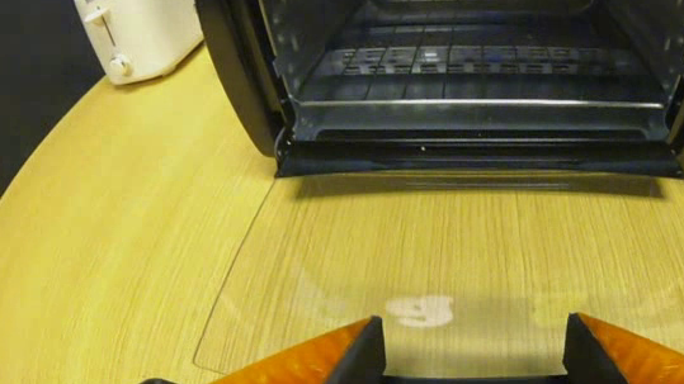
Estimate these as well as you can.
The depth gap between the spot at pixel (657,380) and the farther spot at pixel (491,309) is 105 millimeters.
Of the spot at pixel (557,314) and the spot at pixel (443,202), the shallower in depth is the spot at pixel (557,314).
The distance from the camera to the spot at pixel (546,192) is 216 millimeters.
